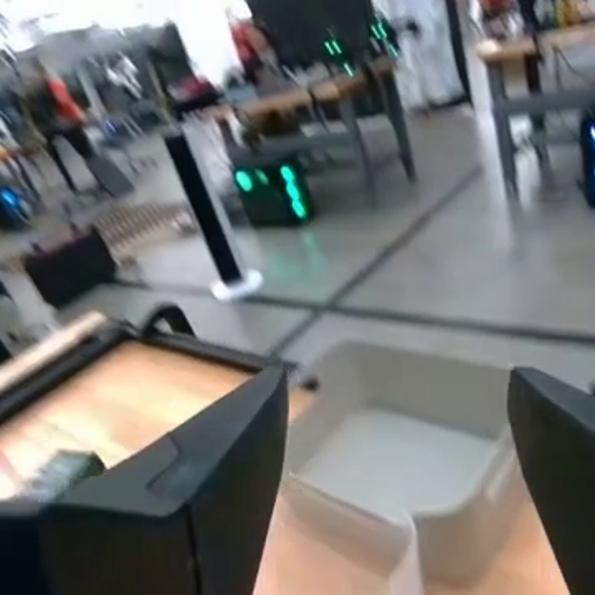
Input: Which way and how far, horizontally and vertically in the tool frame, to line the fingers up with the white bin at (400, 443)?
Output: 3.1 cm right, then 22.5 cm down
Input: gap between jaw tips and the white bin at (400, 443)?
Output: 37.4 cm
